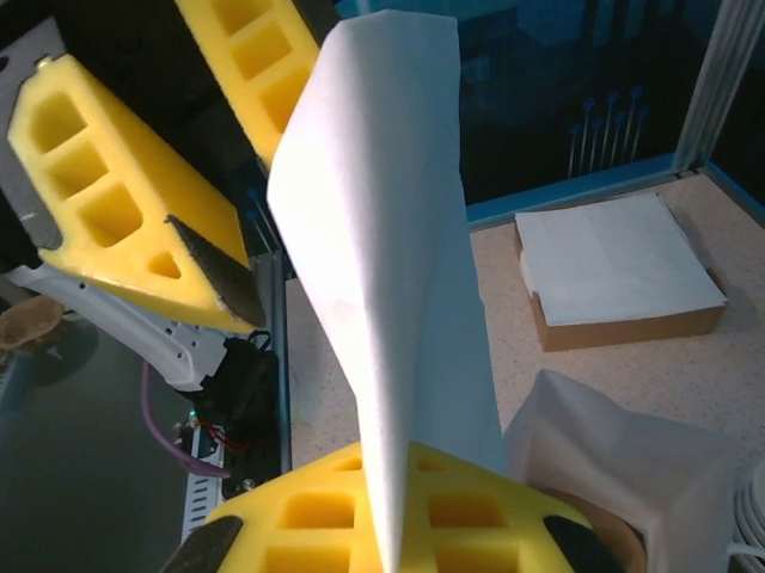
Test: the white paper sheet @ (606,262) width greater than 40 cm?
no
What distance is there between the white paper sheet @ (606,262) and the white paper bag @ (662,474), in cm? Number only.
34.6
How far is the white paper bag @ (662,474) from where the picture was taken, in cm? Number only.
30.9
